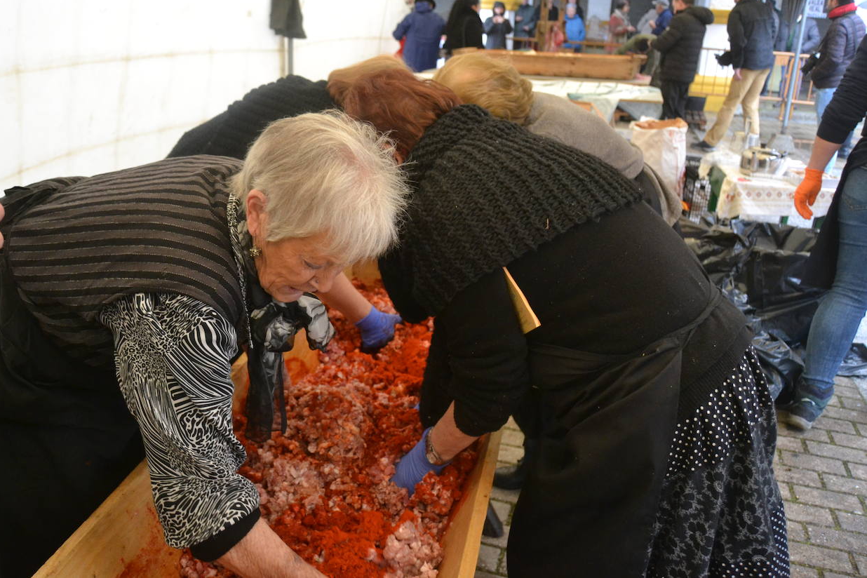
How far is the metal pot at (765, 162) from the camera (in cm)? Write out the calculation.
Edges: (740, 159), (784, 161)
True size ≈ 27.9 cm
Size in the image = √((784 − 740)² + (161 − 159)²) = 44 px
Focal length ≈ 700 px
Distance from the camera = focal length × true size / size in the image = 700 × 27.9 / 44 = 443.9 cm
